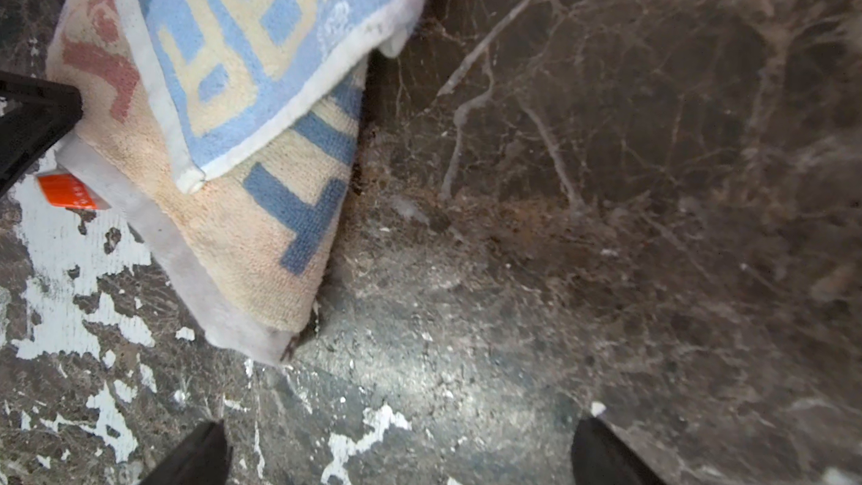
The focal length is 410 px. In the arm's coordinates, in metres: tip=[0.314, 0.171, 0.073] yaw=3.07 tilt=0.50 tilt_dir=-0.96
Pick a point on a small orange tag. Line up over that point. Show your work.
Small orange tag: at (67, 193)
Where the gripper would land: (448, 338)
Error right in the picture ≈ -0.179 m
Error up in the picture ≈ 0.049 m
Picture right, in the arm's axes = (cos(yaw), sin(yaw)) = (cos(3.07), sin(3.07)) = (-0.997, 0.072)
Picture up, in the arm's axes = (-sin(yaw), cos(yaw)) = (-0.072, -0.997)
Move = error right · picture right + error up · picture up = -0.179 · (-0.997, 0.072) + 0.049 · (-0.072, -0.997) = (0.175, -0.062) m
New position = tip + move = (0.314, 0.171) + (0.175, -0.062) = (0.489, 0.109) m
Distance to move = √(0.175² + (-0.062)²) = 0.186 m
Lined up to begin with (within 0.02 m)? 0.186 ≥ 0.02, so no
